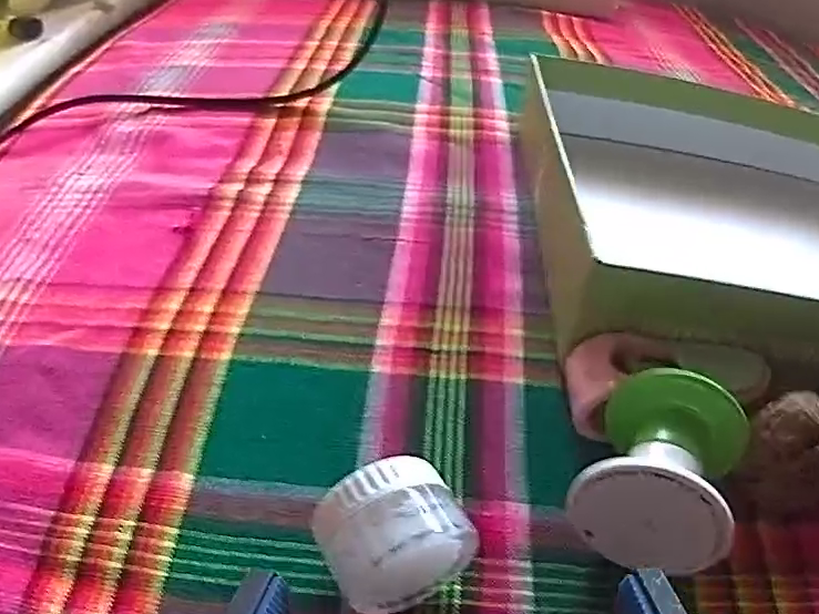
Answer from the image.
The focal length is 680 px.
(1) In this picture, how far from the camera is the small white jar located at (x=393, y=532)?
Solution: I'd say 114 mm.
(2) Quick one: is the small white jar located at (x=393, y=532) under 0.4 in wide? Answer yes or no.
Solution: No
